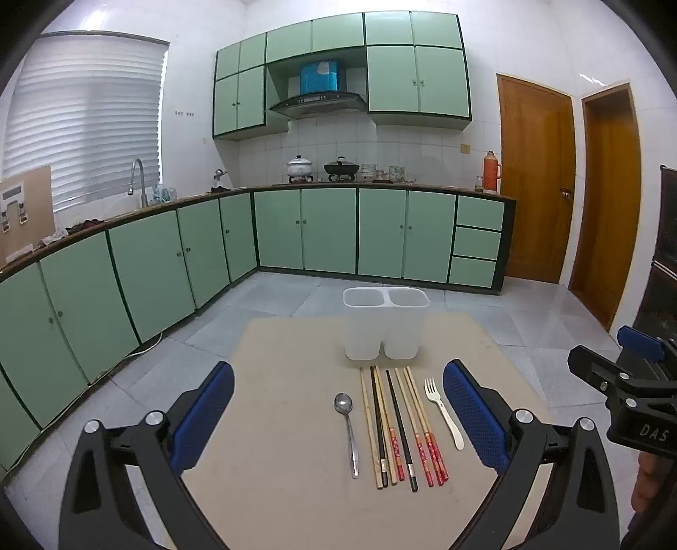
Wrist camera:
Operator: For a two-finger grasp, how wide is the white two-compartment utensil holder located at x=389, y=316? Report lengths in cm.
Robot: Around 14.0cm, I'd say.
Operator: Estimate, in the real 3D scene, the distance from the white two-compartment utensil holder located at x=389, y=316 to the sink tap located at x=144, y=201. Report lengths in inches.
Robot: Best guess: 74.3in.
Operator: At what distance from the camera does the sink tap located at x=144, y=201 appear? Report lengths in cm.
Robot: I'd say 140.3cm.
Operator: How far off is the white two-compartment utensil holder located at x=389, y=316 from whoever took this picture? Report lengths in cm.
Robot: 43.6cm or so.
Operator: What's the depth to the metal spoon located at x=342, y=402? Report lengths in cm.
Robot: Around 38.0cm.
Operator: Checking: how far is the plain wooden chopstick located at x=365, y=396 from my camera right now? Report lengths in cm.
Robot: Around 39.2cm.
